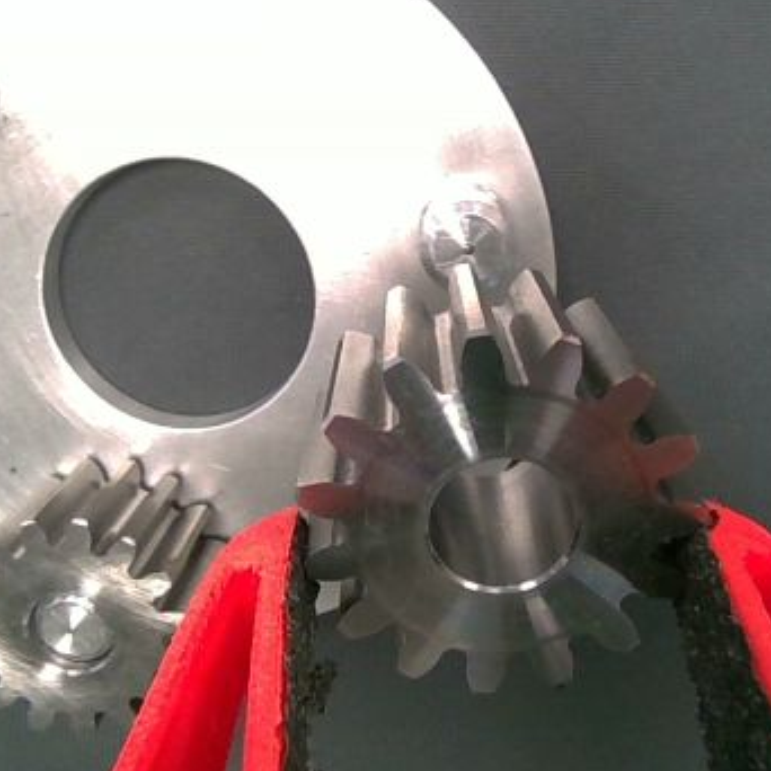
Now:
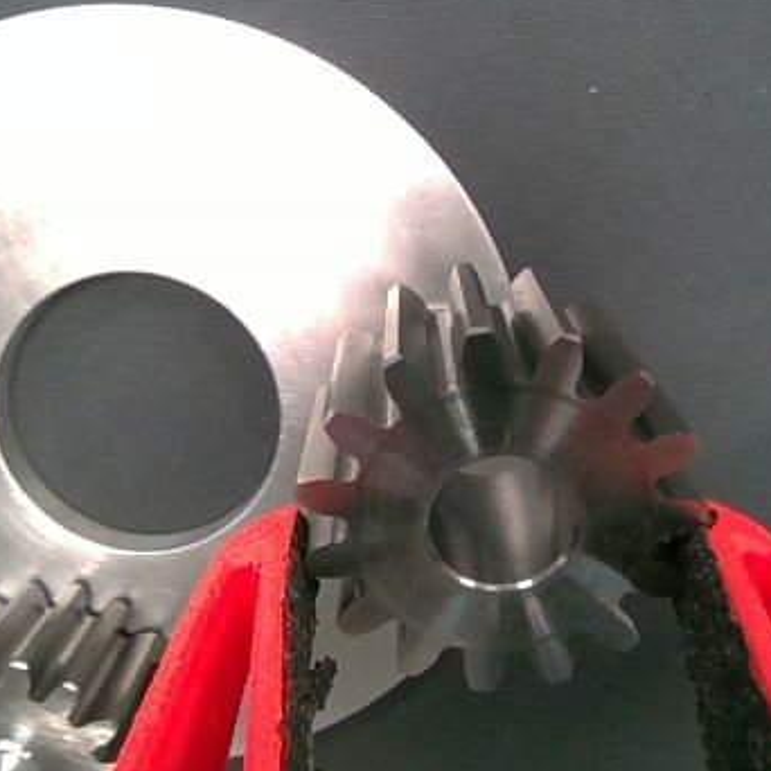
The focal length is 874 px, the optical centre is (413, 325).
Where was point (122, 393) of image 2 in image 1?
[165, 279]
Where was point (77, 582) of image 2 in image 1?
[131, 459]
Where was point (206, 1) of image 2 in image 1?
out of view
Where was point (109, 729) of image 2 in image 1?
[165, 579]
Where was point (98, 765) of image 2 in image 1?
[156, 615]
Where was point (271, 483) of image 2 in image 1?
[309, 359]
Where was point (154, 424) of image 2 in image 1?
[196, 308]
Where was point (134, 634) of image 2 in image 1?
[185, 507]
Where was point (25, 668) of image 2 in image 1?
[86, 525]
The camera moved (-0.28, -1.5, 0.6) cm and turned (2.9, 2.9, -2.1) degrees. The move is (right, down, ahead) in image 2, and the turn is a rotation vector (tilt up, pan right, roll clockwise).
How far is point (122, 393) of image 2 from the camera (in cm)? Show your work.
Match in image 1: (165, 279)
Lens distortion: small
Corrected for the turn = (165, 279) rotated by (-2.9, -2.9, 2.1) degrees = (118, 313)
Disparity in y = 313 - 393 = -80 px
Pixels from centre = 313 - 325 = -12 px
Depth = (focal length * move down - pixels from centre * move ahead) / disparity = (874 * (-1.5) - (-12) * 0.6) / (-80) = (-1311 - (-7.2)) / (-80) = -1303.8 / (-80) = 16.3 cm
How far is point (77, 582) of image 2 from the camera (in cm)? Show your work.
Match in image 1: (131, 459)
Lens distortion: small
Corrected for the turn = (131, 459) rotated by (-2.9, -2.9, 2.1) degrees = (73, 496)
Disparity in y = 496 - 582 = -86 px
Pixels from centre = 496 - 325 = 171 px
Depth = (focal length * move down - pixels from centre * move ahead) / disparity = (874 * (-1.5) - 171 * 0.6) / (-86) = (-1311 - 102.6) / (-86) = -1413.6 / (-86) = 16.4 cm
